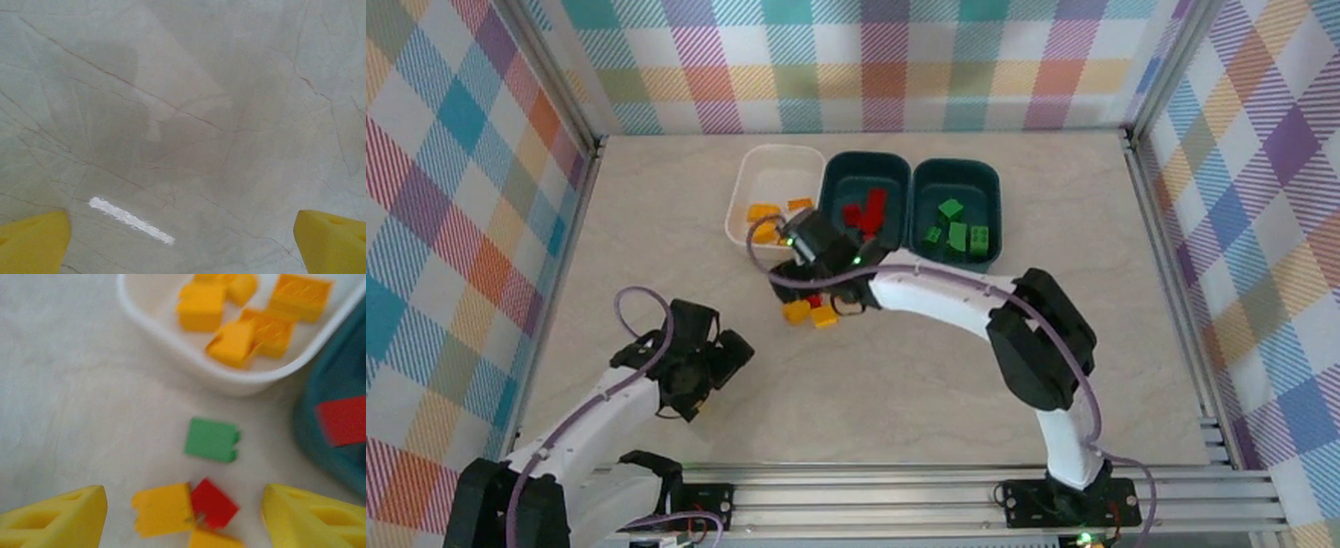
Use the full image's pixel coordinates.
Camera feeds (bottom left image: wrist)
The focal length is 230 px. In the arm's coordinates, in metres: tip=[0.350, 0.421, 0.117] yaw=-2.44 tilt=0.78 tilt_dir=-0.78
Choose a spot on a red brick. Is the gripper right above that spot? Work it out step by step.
Red brick: at (212, 502)
Where the gripper would land: (191, 491)
Offset right in the image ≈ 0.014 m
Offset up in the image ≈ -0.008 m
Image right, in the arm's axes = (cos(yaw), sin(yaw)) = (cos(-2.44), sin(-2.44)) = (-0.764, -0.645)
Image up, in the arm's axes = (-sin(yaw), cos(yaw)) = (0.645, -0.764)
Move = offset right × image right + offset up × image up = 0.014 × (-0.764, -0.645) + (-0.008) × (0.645, -0.764) = (-0.016, -0.003) m
New position = tip + move = (0.350, 0.421) + (-0.016, -0.003) = (0.334, 0.418) m
Length of the move = √((-0.016)² + (-0.003)²) = 0.016 m
Lined up (within 0.02 m)? 0.016 < 0.02, so yes
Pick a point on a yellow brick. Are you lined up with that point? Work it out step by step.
Yellow brick: at (162, 508)
Where the gripper would land: (191, 491)
Offset right in the image ≈ -0.021 m
Offset up in the image ≈ -0.011 m
Image right, in the arm's axes = (cos(yaw), sin(yaw)) = (cos(-2.44), sin(-2.44)) = (-0.764, -0.645)
Image up, in the arm's axes = (-sin(yaw), cos(yaw)) = (0.645, -0.764)
Move = offset right × image right + offset up × image up = -0.021 × (-0.764, -0.645) + (-0.011) × (0.645, -0.764) = (0.009, 0.022) m
New position = tip + move = (0.350, 0.421) + (0.009, 0.022) = (0.359, 0.443) m
Length of the move = √(0.009² + 0.022²) = 0.024 m
Lined up (within 0.02 m)? 0.024 ≥ 0.02, so no
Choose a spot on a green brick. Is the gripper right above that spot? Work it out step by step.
Green brick: at (212, 439)
Where the gripper would land: (191, 491)
Offset right in the image ≈ 0.017 m
Offset up in the image ≈ 0.040 m
Image right, in the arm's axes = (cos(yaw), sin(yaw)) = (cos(-2.44), sin(-2.44)) = (-0.764, -0.645)
Image up, in the arm's axes = (-sin(yaw), cos(yaw)) = (0.645, -0.764)
Move = offset right × image right + offset up × image up = 0.017 × (-0.764, -0.645) + 0.040 × (0.645, -0.764) = (0.013, -0.042) m
New position = tip + move = (0.350, 0.421) + (0.013, -0.042) = (0.363, 0.379) m
Length of the move = √(0.013² + (-0.042)²) = 0.044 m
Lined up (within 0.02 m)? 0.044 ≥ 0.02, so no
